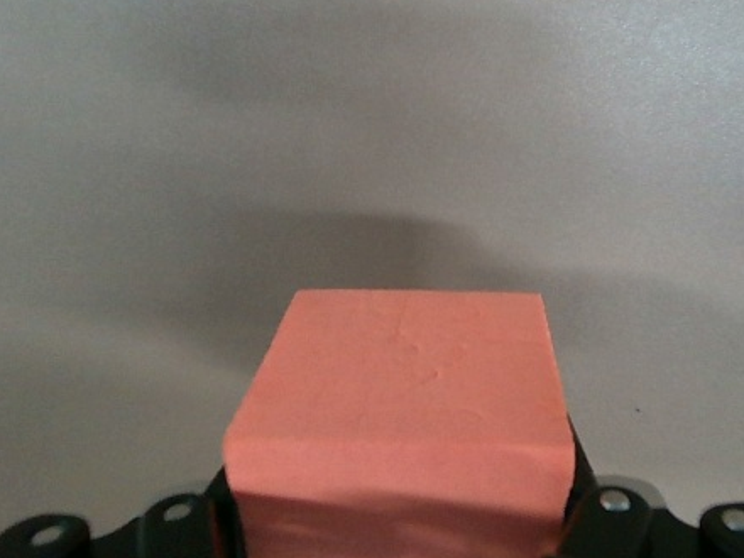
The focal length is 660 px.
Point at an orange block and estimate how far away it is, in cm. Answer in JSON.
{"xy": [398, 442], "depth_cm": 11.3}
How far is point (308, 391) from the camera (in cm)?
12.6
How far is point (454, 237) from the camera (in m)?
0.23
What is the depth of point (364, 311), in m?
0.16
